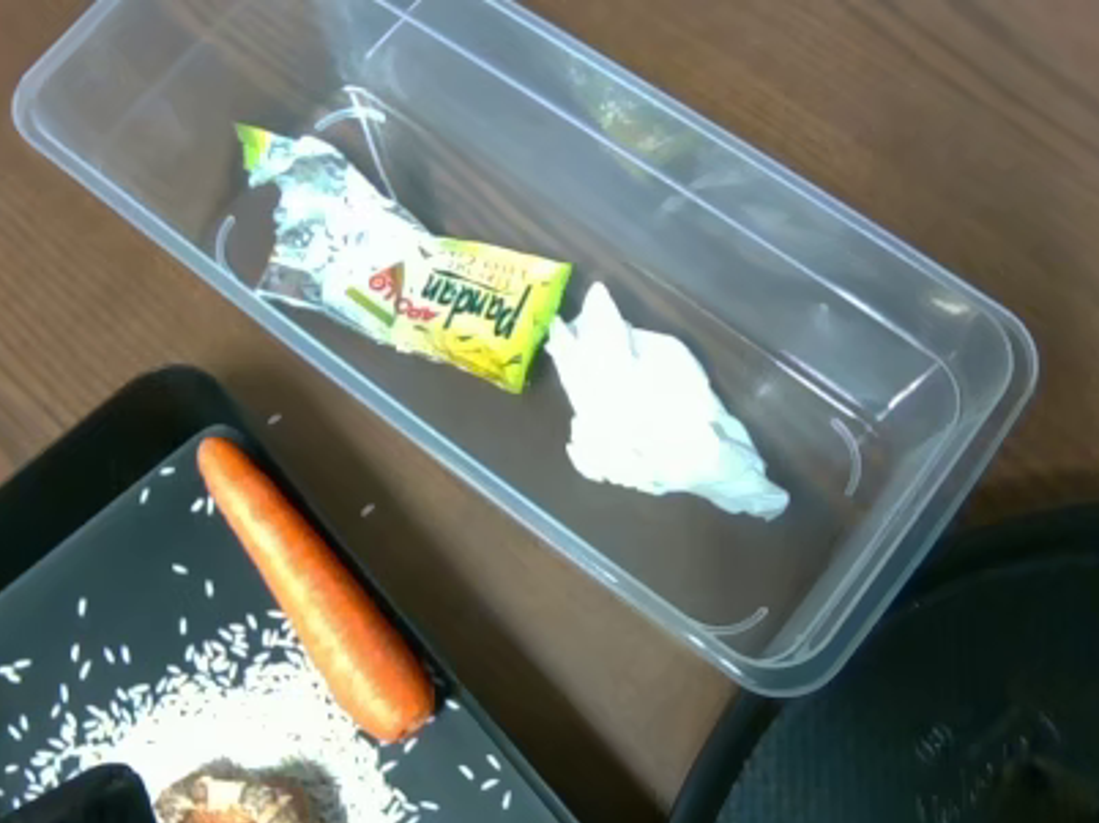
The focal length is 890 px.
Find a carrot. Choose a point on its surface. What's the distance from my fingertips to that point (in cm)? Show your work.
Where the fingertips would meet: pixel (562, 807), depth ≈ 9.5 cm
Carrot: pixel (362, 657), depth ≈ 31.0 cm
Ahead = object depth - fingertip depth = 31.0 - 9.5 = 21.5 cm
Right of the fingertips ≈ -7.2 cm
Down from the fingertips ≈ 2.4 cm
Straight-line distance = √(ahead² + right² + down²) = √(21.5² + (-7.2)² + 2.4²) = 22.8 cm
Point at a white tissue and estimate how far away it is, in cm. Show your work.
Pixel: (660, 441)
Edges: (583, 473), (710, 383)
Size in pixels = √((710 - 583)² + (473 - 383)²) = 156 px
Actual size ≈ 5.7 cm
Depth = focal length · actual size / size in pixels = 890 · 5.7 / 156 = 32.5 cm
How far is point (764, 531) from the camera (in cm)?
33.7
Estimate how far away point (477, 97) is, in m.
0.371
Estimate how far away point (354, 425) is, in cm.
36.0
